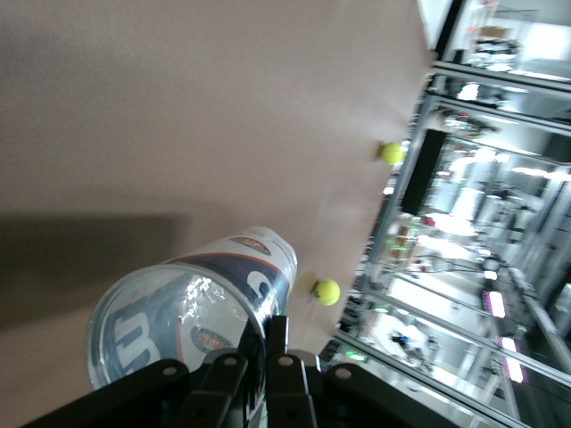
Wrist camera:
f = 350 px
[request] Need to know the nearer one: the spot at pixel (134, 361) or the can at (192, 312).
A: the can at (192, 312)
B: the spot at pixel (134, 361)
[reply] B
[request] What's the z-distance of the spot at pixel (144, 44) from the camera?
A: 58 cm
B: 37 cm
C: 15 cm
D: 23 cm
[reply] D
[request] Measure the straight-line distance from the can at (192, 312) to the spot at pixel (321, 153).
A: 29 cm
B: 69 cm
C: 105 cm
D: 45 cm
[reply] D
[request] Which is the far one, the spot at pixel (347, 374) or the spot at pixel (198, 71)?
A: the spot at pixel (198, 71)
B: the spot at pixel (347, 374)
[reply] A
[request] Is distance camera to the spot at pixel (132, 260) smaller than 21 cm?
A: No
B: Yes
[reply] A
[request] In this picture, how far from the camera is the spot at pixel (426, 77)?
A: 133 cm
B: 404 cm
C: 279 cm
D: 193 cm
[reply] A
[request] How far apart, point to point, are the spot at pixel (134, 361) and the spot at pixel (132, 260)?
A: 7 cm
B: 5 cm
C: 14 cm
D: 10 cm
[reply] C
